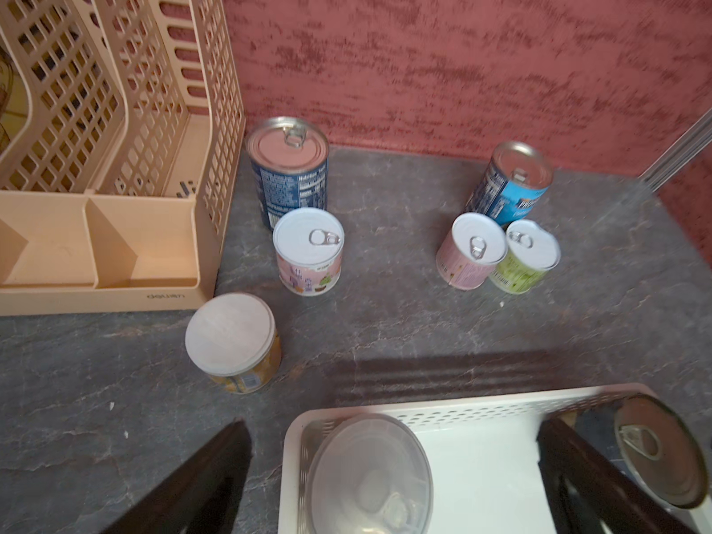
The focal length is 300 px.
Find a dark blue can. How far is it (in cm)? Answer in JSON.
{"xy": [289, 175], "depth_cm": 30.6}
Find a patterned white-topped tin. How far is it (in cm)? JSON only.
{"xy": [308, 252], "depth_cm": 31.9}
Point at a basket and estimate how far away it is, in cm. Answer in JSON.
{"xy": [479, 401], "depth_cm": 25.7}
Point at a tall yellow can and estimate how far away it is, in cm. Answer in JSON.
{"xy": [367, 471], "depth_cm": 15.6}
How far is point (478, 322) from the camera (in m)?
0.387
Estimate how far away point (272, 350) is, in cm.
26.6
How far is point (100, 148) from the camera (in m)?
0.389
